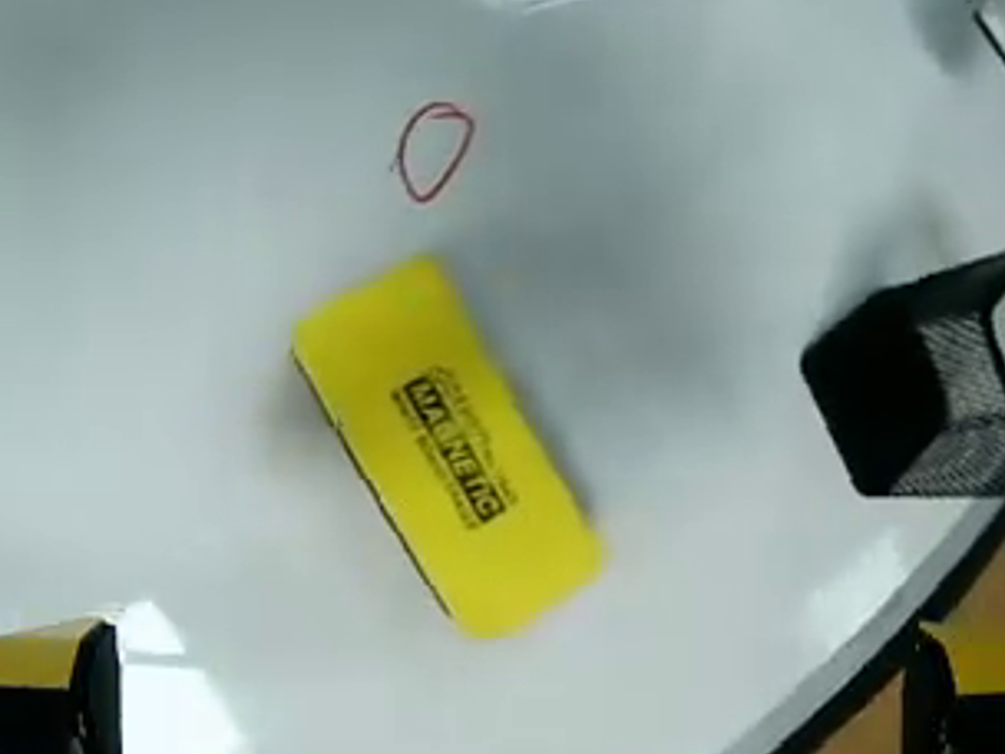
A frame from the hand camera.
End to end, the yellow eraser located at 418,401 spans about 109 millimeters.
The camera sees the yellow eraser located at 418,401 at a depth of 195 millimeters.
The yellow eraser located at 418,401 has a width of 47 millimeters.
